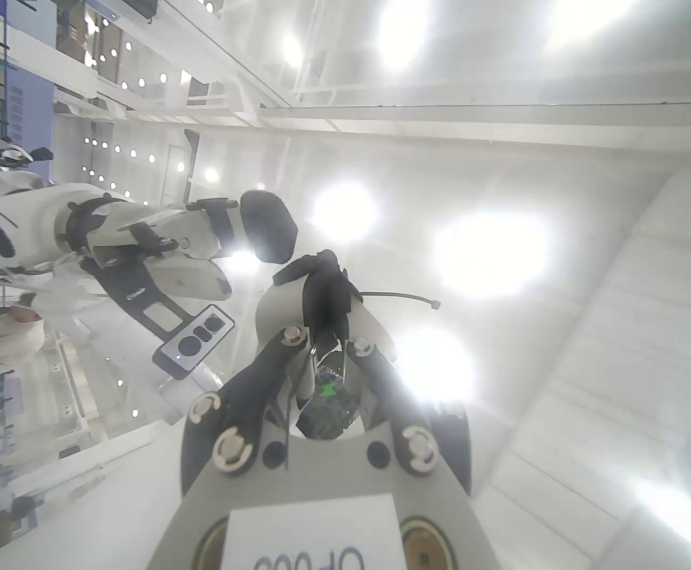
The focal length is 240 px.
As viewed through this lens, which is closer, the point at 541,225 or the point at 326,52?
the point at 541,225

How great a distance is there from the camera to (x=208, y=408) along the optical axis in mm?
73

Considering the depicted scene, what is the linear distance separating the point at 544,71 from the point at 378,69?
151.5 centimetres

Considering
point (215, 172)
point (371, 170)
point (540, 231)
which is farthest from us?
point (215, 172)

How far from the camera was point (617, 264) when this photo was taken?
1.615 m

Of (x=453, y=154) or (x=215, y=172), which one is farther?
(x=215, y=172)

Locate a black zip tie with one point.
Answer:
[401,294]

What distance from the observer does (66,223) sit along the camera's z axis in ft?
0.712

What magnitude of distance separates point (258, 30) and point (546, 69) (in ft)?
11.601

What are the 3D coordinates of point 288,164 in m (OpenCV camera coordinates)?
(-0.602, -1.605, 3.264)

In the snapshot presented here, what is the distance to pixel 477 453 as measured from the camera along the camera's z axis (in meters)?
2.076

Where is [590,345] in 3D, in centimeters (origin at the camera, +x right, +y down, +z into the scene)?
(173.4, 42.1, 161.7)

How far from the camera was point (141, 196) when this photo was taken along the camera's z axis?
5725 millimetres

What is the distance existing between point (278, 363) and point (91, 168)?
29.397 ft

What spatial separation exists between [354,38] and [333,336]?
3.830m

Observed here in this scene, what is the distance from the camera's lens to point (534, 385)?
1876 mm

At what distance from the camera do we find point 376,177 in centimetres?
268.0

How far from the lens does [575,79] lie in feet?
5.375
